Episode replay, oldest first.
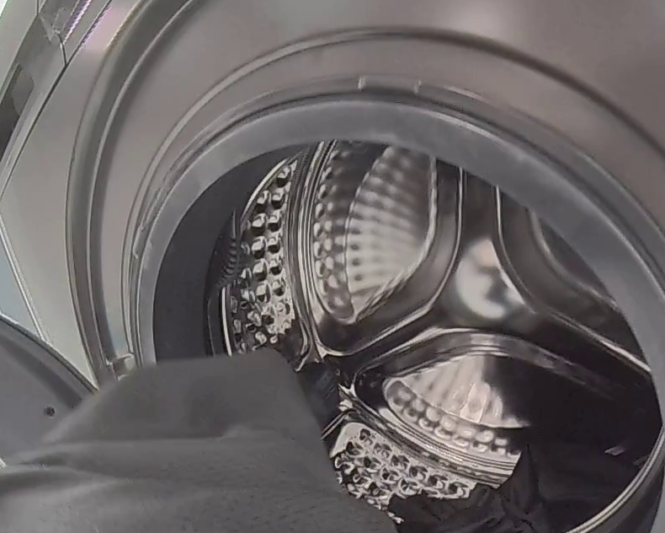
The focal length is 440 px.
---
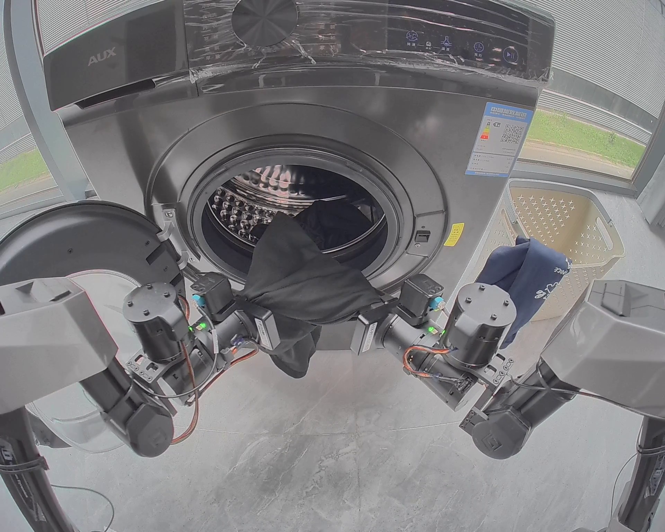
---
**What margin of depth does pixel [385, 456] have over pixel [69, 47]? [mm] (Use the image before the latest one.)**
281

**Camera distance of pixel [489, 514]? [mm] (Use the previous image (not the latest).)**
292

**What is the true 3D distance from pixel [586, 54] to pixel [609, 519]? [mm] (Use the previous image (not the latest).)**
236

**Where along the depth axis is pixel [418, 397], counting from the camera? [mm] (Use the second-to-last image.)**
517

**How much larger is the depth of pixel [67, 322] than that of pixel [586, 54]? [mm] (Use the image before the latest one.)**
220

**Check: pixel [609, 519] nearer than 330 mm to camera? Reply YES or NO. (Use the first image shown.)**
YES

